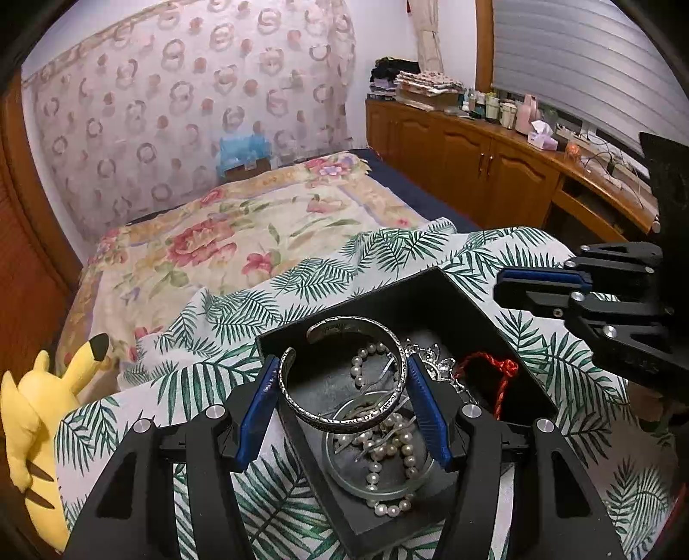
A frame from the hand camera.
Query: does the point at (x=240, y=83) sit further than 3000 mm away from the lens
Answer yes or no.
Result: No
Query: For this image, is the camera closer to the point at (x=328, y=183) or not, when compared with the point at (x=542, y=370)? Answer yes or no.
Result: No
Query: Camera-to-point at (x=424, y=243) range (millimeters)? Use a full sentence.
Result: The depth of the point at (x=424, y=243) is 483 mm.
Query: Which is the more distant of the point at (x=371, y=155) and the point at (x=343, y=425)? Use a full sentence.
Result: Between the point at (x=371, y=155) and the point at (x=343, y=425), the more distant from the lens is the point at (x=371, y=155).
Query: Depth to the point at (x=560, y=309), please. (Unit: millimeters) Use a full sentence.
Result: The depth at the point at (x=560, y=309) is 99 mm.
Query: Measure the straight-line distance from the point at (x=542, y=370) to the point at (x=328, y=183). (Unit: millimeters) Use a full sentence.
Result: As the crow flies, the point at (x=542, y=370) to the point at (x=328, y=183) is 1048 mm.
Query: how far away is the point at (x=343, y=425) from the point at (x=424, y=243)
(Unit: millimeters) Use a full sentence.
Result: The direct distance between the point at (x=424, y=243) and the point at (x=343, y=425) works out to 435 mm.
